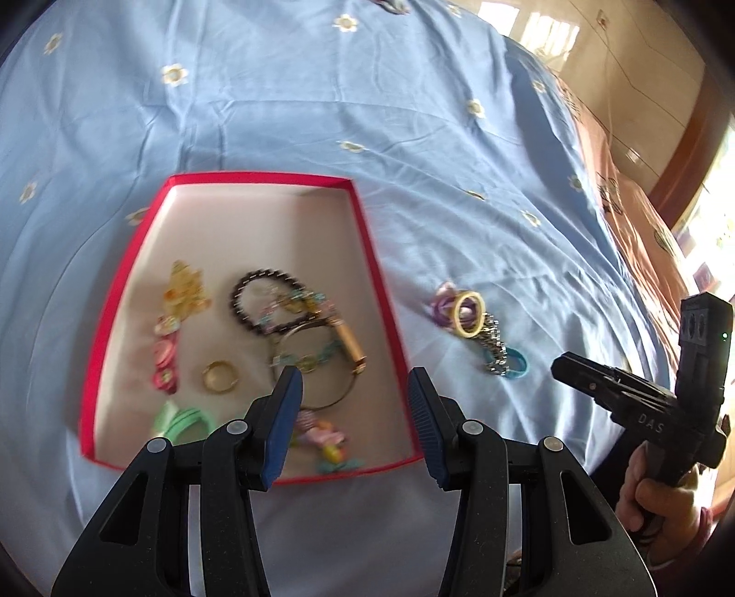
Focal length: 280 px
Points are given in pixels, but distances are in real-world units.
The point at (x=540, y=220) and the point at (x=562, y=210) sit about 17.4 centimeters from each other.
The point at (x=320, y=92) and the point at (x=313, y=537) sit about 57.1 centimeters from each other.
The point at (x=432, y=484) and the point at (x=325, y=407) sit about 8.8 centimeters from each other.
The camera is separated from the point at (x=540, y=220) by 44.2 centimeters.
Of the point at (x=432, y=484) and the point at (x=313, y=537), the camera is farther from the point at (x=432, y=484).
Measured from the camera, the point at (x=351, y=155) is 37.4 centimeters away.
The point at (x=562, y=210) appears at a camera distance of 51.9 centimeters.
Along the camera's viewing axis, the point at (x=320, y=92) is 39.2 centimeters out.
